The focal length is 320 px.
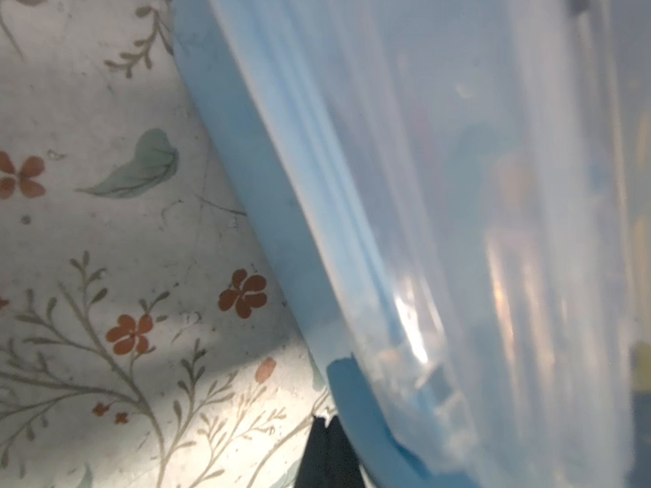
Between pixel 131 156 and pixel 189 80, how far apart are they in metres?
0.03

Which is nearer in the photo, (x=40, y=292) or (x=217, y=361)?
(x=40, y=292)

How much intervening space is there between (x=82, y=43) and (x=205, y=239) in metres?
0.06

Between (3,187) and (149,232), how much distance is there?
0.04m

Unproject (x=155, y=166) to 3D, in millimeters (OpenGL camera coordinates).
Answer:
(-53, 22, -100)

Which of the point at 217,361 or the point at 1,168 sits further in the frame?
the point at 217,361

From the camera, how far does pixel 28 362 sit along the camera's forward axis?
0.09 metres

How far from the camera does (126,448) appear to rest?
0.331 feet

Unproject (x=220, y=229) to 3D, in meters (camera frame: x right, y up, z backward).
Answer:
(-0.036, 0.005, -0.109)

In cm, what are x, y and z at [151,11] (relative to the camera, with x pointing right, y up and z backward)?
(-5.2, 6.5, -9.7)

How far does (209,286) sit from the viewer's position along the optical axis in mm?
109

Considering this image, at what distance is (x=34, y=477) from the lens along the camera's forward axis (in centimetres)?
9.1

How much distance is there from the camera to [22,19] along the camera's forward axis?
0.09 metres

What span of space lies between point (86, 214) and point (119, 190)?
11mm

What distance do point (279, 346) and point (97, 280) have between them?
63 mm

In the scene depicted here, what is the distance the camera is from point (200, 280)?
10.8cm

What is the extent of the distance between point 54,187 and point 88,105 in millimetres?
24

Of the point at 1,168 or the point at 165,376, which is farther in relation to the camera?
the point at 165,376

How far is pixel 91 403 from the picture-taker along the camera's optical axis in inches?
3.79

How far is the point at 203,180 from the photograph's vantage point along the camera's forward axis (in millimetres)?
106

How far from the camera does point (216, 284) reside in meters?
0.11
